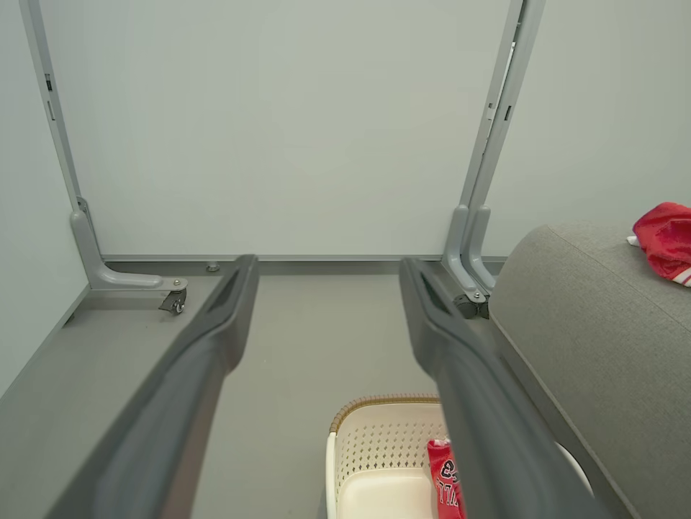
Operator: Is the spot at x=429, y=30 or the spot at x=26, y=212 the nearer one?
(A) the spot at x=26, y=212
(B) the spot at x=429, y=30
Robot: (A)
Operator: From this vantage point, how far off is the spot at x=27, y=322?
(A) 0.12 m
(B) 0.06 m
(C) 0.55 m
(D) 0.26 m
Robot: (C)
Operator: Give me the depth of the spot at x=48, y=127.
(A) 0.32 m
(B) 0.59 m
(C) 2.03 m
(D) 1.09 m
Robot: (B)
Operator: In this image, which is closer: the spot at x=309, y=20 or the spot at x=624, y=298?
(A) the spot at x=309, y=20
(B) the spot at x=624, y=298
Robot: (B)
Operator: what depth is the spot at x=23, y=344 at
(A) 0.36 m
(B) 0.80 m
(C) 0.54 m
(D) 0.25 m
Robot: (C)
